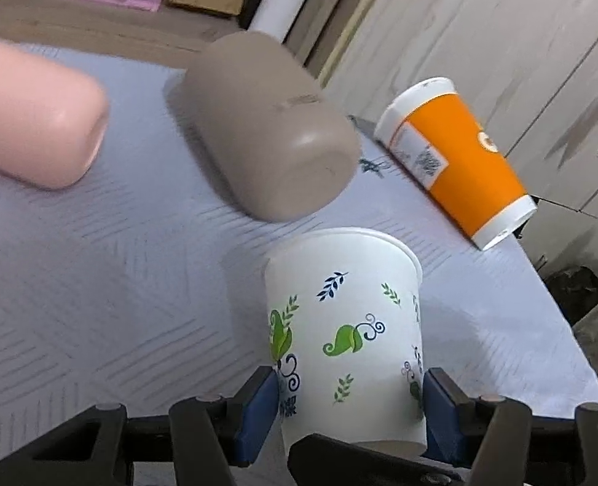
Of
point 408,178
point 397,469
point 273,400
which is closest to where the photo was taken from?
point 397,469

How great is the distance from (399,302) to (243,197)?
0.385 ft

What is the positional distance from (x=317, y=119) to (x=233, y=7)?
0.549m

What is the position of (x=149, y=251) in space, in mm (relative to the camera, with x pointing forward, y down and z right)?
(216, 3, -73)

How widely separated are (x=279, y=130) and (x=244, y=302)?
8.5 cm

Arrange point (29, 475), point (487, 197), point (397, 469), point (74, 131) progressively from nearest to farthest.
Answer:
point (29, 475), point (397, 469), point (74, 131), point (487, 197)

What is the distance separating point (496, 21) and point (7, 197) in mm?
636

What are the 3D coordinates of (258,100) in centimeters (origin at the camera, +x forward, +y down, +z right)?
(23.0, -7.4, -2.2)

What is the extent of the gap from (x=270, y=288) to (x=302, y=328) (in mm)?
27

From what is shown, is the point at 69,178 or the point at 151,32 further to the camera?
the point at 151,32

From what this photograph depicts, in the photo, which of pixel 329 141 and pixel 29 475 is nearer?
pixel 29 475

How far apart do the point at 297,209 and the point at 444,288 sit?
0.384 feet

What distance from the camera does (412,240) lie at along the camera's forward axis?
12.60 inches

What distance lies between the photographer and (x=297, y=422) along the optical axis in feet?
0.469

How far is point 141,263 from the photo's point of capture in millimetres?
210

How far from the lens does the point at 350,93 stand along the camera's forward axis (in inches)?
24.92

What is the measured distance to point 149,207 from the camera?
23.6 cm

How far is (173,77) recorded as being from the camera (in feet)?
1.098

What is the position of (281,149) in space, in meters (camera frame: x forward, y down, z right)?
(0.222, -0.046, -0.009)

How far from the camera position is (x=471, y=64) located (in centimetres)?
61.7

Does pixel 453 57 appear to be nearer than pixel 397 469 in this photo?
No

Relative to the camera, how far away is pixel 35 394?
0.145 metres

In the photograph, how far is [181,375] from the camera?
0.589ft
